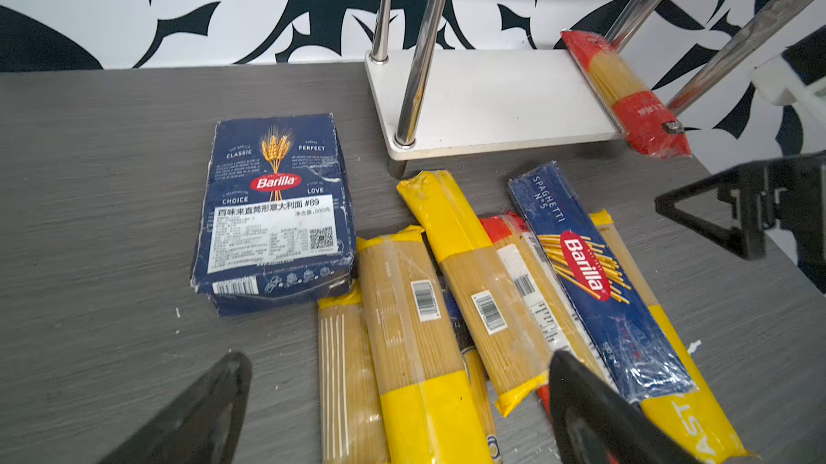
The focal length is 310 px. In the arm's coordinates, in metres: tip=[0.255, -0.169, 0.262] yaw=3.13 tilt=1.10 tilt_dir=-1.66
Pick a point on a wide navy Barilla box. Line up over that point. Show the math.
Wide navy Barilla box: at (277, 234)
Going straight down, the gripper lands at: (352, 414)
Gap right in the picture ≈ -0.085 m
Gap up in the picture ≈ 0.135 m
Picture right, in the arm's axes = (cos(yaw), sin(yaw)) = (cos(3.13), sin(3.13)) = (-1.000, 0.012)
Picture up, in the arm's axes = (-sin(yaw), cos(yaw)) = (-0.012, -1.000)
Move = gap right * picture right + gap up * picture up = -0.085 * (-1.000, 0.012) + 0.135 * (-0.012, -1.000) = (0.083, -0.136) m
Goal = tip + move = (0.255, -0.169) + (0.083, -0.136) = (0.338, -0.305) m
Length of the move = sqrt(0.083^2 + (-0.136)^2) = 0.159 m
Already lined up (within 0.02 m)? 0.159 >= 0.02, so no
